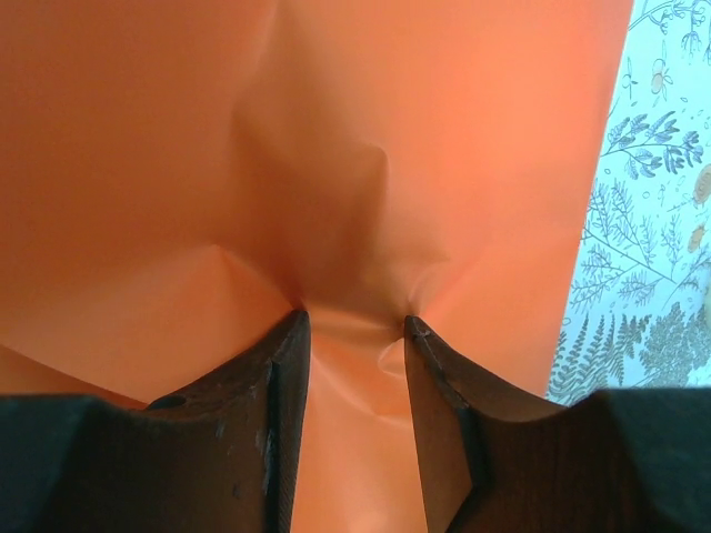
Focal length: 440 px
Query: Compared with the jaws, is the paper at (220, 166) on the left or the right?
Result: For the paper at (220, 166), it's left.
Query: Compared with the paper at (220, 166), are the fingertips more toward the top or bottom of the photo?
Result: The fingertips are nearer the bottom of the photo than the paper at (220, 166).
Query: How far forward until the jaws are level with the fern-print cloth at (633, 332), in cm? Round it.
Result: 8 cm along the approach axis.
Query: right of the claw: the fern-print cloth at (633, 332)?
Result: Yep
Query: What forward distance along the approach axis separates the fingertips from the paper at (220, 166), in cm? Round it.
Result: Close to 2 cm.
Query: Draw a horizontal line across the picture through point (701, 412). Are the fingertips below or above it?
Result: In the picture, the fingertips are above point (701, 412).
